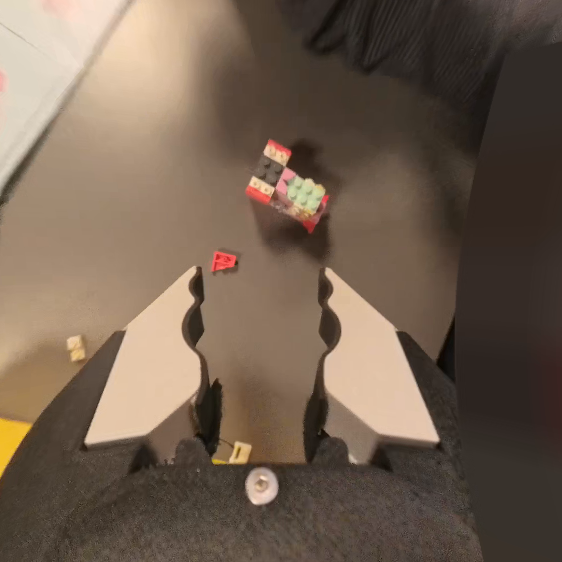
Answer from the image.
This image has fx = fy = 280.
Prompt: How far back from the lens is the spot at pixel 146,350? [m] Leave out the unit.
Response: 0.080

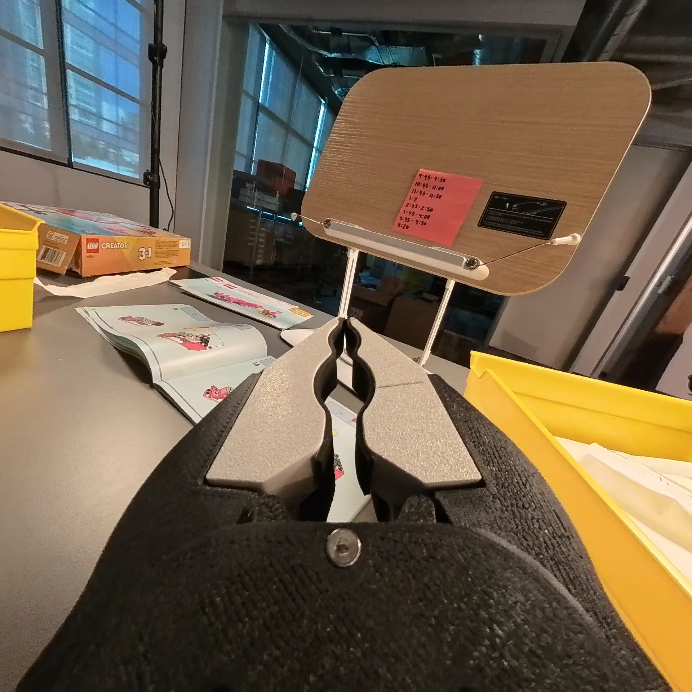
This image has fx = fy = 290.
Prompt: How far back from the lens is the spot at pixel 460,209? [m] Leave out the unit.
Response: 0.324

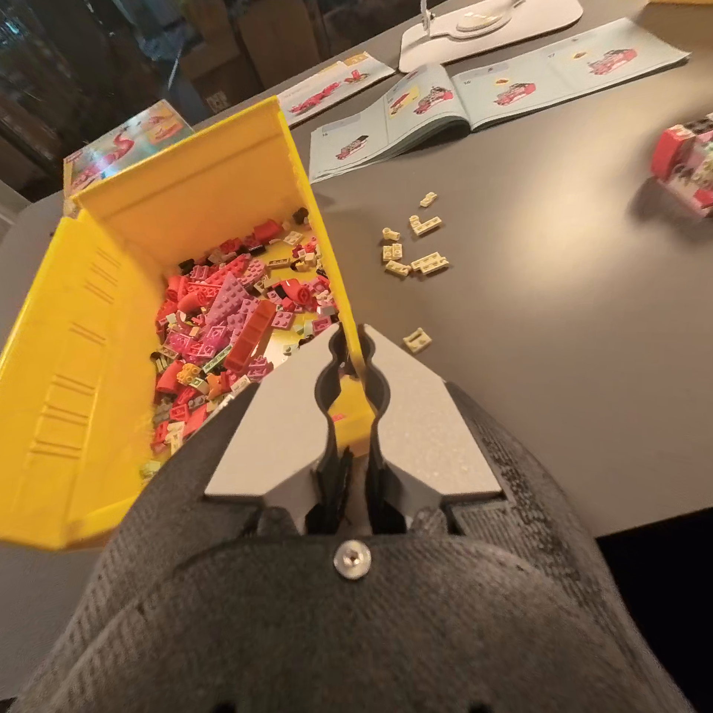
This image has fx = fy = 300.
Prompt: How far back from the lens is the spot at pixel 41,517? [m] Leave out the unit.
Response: 0.159

